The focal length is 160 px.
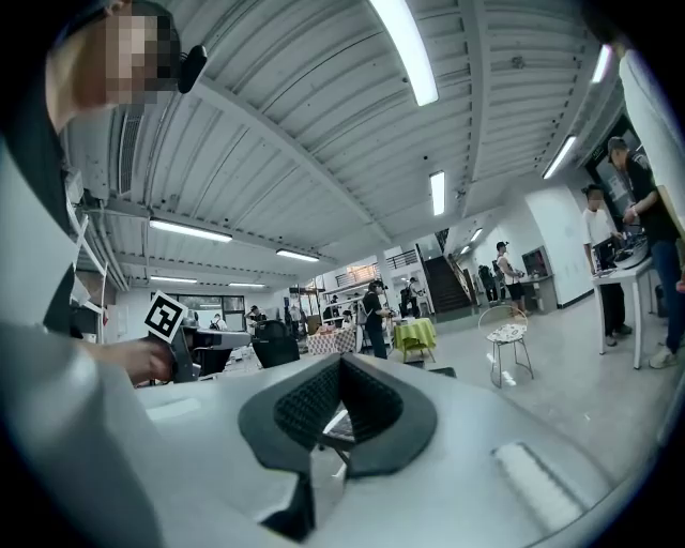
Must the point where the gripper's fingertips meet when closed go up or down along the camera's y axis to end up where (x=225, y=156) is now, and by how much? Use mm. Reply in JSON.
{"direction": "up", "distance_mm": 1330}

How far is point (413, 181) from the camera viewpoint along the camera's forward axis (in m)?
2.32

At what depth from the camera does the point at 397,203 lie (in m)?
2.91

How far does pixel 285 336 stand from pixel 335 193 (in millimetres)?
1850

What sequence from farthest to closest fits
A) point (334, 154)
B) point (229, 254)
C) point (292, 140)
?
point (229, 254)
point (334, 154)
point (292, 140)

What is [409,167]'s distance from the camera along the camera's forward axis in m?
2.02

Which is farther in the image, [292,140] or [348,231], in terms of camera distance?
[348,231]

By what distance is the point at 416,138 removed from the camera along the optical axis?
1535mm

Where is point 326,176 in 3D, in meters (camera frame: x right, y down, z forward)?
(-0.189, -1.207, 1.787)

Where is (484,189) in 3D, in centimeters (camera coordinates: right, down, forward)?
(300.8, -180.5, 253.6)

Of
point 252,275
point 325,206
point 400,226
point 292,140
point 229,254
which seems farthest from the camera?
point 252,275

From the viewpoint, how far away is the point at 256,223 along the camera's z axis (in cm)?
257.6

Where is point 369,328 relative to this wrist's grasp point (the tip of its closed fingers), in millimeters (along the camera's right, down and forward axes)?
(444, 799, 2389)

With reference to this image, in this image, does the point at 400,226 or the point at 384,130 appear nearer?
the point at 384,130

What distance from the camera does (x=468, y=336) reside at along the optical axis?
276.3 cm

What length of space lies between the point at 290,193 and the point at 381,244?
10.108 feet

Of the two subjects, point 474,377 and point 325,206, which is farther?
point 325,206

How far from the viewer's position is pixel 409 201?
288.1 centimetres

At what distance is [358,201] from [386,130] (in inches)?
49.32

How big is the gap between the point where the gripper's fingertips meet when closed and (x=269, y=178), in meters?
2.30

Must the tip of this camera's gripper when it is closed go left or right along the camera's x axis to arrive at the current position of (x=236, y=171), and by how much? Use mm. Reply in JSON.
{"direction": "left", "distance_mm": 1253}

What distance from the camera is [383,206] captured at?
2.92 metres

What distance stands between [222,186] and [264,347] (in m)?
2.00

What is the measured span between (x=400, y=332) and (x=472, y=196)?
122.55 inches

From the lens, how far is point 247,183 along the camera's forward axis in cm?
174.8

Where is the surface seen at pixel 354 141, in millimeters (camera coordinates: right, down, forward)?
(141, -1521, 1536)

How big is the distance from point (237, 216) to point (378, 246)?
11.834 feet
